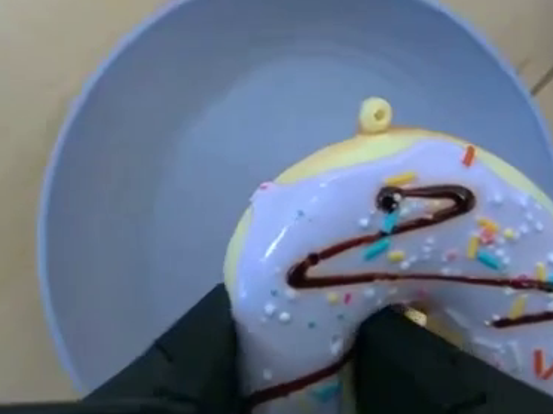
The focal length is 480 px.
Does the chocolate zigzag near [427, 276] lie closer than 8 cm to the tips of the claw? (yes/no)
Yes.
